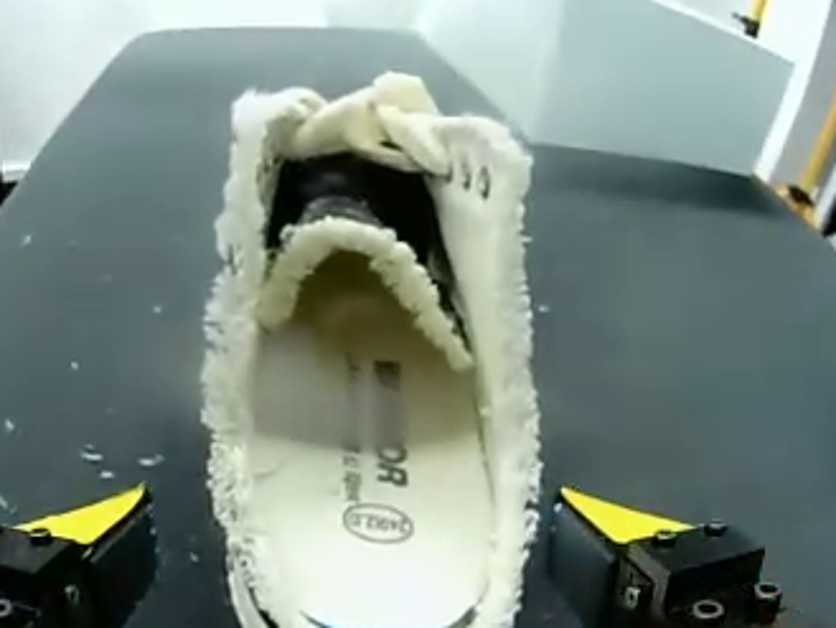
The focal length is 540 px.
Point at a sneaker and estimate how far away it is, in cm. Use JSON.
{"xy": [364, 458], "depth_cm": 13.9}
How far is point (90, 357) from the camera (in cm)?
19.4
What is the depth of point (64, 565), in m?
0.075
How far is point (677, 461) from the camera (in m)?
0.182
